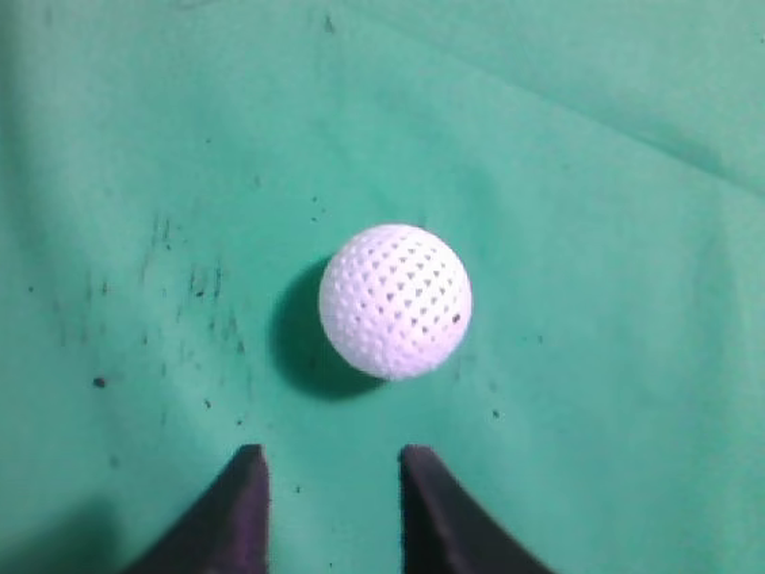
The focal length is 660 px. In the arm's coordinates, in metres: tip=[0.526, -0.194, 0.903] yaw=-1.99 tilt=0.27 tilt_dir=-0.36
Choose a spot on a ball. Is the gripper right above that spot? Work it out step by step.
Ball: pixel (396, 298)
Going straight down, the gripper lands at: (327, 344)
Offset right in the picture ≈ 0.017 m
Offset up in the picture ≈ 0.019 m
Picture right, in the arm's axes = (cos(yaw), sin(yaw)) = (cos(-1.99), sin(-1.99)) = (-0.407, -0.913)
Picture up, in the arm's axes = (-sin(yaw), cos(yaw)) = (0.913, -0.407)
Move = offset right · picture right + offset up · picture up = 0.017 · (-0.407, -0.913) + 0.019 · (0.913, -0.407) = (0.010, -0.023) m
Target = tip + move = (0.526, -0.194) + (0.010, -0.023) = (0.536, -0.217) m
Length of the move = √(0.010² + (-0.023)²) = 0.025 m
Lined up (within 0.02 m)? 0.025 ≥ 0.02, so no
